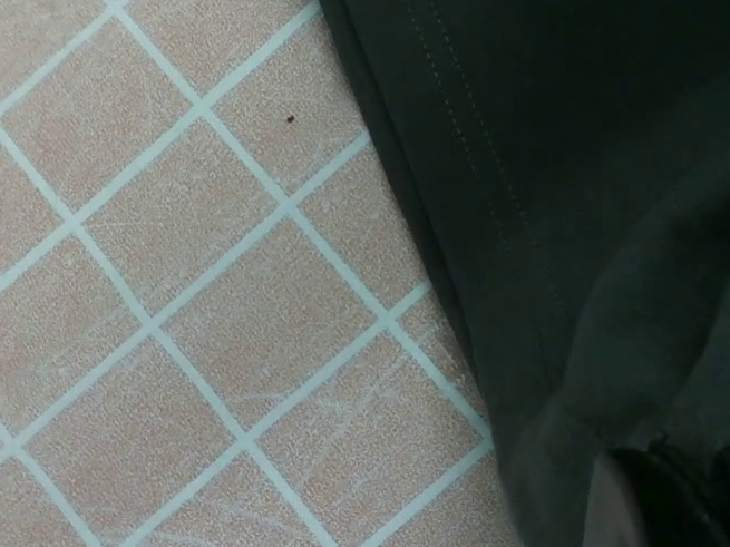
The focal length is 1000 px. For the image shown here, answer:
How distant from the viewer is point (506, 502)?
243 millimetres

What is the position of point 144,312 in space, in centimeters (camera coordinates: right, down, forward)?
(-5.8, 1.0, 26.3)

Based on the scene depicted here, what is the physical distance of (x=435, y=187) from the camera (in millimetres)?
254

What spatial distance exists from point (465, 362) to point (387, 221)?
0.135 feet

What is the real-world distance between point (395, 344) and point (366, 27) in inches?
3.29

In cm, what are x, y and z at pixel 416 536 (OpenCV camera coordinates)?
(1.2, 6.4, 24.6)

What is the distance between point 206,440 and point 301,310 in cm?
4.1

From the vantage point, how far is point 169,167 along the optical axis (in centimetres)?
26.9

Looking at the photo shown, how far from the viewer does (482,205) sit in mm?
250

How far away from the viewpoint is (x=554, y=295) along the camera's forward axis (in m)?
0.240

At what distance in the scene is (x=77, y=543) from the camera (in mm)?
255

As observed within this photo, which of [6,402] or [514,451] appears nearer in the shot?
[514,451]

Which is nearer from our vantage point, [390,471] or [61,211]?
[390,471]

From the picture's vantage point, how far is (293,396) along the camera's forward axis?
255 millimetres

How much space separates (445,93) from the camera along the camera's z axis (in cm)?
25.7

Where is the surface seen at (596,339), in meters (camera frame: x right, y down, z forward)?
(0.050, 0.014, 0.220)

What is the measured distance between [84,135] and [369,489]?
12.3 cm

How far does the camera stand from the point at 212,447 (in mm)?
255

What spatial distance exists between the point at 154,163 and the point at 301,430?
8.2cm

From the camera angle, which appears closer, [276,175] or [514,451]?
[514,451]
